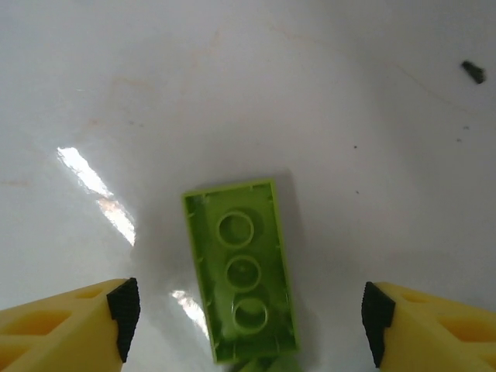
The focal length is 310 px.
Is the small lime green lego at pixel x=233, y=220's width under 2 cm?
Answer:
no
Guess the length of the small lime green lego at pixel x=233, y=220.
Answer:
approximately 6.4 cm
